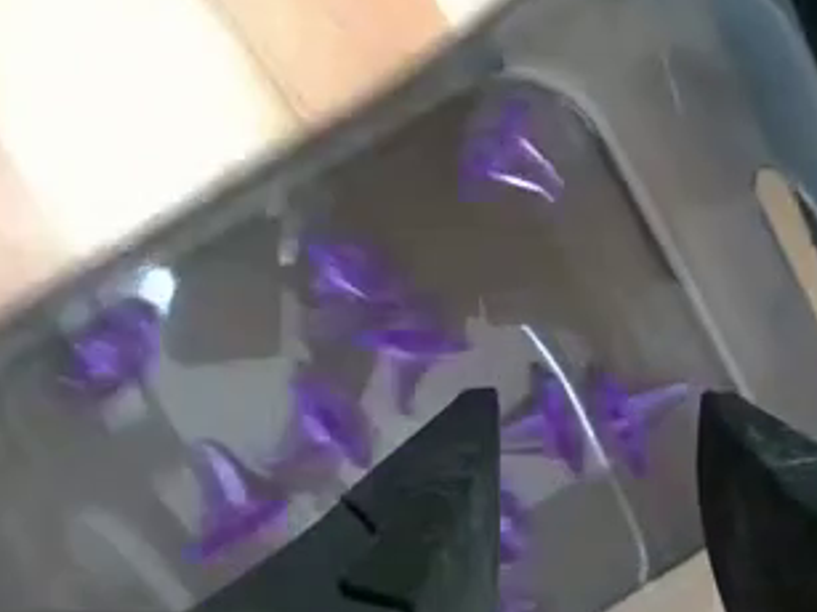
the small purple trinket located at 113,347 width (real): 1.5 cm
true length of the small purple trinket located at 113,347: 2.3 cm
